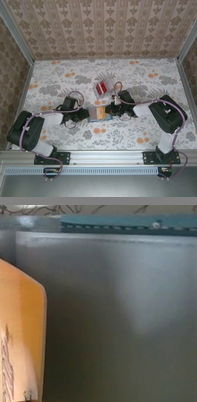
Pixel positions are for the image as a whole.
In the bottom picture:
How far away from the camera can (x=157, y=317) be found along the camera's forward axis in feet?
0.253

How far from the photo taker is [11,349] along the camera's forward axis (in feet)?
0.322

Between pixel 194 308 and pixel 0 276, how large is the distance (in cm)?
5.4

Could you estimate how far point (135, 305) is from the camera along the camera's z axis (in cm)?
8.0

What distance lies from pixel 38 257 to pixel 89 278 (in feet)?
0.066

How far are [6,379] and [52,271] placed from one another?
0.034 m

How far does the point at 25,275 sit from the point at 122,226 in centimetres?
2.6

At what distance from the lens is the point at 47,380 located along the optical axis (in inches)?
4.22

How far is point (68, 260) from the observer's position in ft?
0.303

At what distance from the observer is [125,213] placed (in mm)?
87

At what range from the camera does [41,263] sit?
99 millimetres

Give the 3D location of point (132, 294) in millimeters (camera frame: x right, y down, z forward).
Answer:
(7, -2, 80)

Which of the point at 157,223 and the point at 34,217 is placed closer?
the point at 157,223

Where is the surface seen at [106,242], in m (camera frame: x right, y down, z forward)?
(0.002, -0.014, 0.083)

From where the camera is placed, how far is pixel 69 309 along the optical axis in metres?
0.095

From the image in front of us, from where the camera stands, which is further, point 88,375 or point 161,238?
point 88,375

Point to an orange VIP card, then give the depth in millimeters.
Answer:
(11, 341), 98 millimeters

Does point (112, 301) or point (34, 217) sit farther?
point (34, 217)
